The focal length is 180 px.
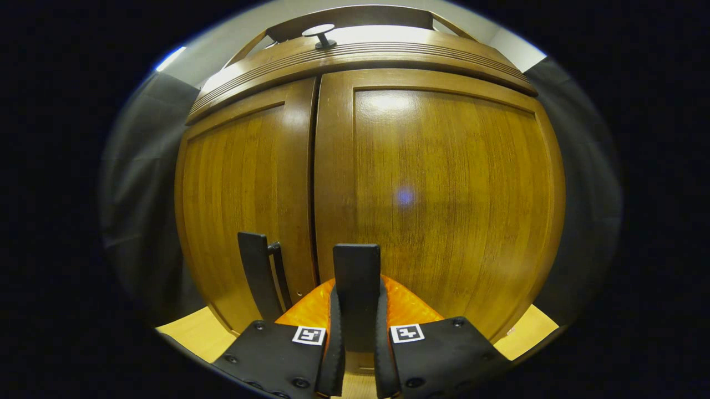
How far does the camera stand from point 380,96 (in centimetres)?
15.0

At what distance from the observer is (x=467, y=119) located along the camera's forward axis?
0.14 metres

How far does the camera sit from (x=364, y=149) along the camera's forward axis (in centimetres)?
15.7

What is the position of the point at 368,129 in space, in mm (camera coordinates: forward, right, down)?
(155, 12, -80)

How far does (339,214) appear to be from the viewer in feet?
0.53

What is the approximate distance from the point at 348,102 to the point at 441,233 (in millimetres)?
172

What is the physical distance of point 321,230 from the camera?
0.540ft

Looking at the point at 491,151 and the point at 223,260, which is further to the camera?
the point at 223,260

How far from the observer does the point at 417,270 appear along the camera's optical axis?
6.28 inches

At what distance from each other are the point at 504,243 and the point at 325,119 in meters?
0.24

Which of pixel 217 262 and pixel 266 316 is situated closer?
pixel 266 316

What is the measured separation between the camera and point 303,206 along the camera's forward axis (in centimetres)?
16.6

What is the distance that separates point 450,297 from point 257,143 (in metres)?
0.30

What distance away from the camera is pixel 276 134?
16.9 cm

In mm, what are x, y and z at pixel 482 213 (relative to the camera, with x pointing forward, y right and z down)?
(146, 127, 11)

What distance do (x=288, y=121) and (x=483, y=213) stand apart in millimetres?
230

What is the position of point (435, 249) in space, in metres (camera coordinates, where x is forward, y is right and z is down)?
(0.156, 0.076, 0.050)

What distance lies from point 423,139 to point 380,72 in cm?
10.2

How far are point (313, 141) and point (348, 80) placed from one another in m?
0.09

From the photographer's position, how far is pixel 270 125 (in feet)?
0.56
